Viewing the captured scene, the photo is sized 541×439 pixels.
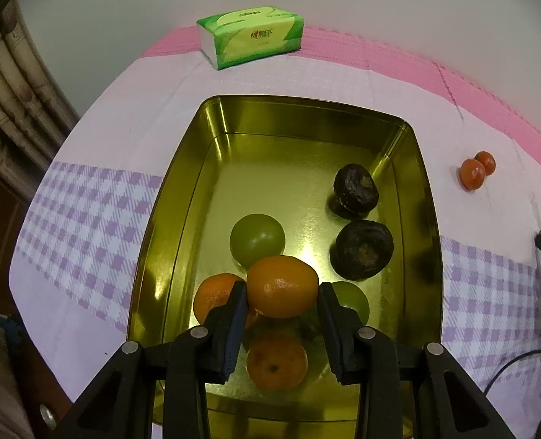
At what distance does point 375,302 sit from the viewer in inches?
5.89

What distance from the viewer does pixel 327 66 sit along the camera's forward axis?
0.889 ft

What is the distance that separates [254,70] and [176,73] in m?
0.118

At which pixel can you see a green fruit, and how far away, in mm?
[351,300], 122 mm

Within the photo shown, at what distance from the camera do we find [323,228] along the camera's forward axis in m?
0.174

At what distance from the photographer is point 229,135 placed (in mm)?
211

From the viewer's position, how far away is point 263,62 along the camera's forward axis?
0.907ft

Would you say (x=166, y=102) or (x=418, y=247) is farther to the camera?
(x=166, y=102)

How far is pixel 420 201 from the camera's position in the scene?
0.143 metres

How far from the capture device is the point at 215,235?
0.173 m

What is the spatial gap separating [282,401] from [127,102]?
377 mm

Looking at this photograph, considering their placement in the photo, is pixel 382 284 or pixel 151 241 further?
pixel 382 284

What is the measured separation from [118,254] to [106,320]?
58 millimetres

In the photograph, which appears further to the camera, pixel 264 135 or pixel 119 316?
pixel 264 135

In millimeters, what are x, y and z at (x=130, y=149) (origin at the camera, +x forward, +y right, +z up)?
(216, -153, 77)

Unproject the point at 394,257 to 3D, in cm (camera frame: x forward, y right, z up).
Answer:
(16.3, 9.5, -2.9)

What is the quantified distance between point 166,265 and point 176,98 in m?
0.212

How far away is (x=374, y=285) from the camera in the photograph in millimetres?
155
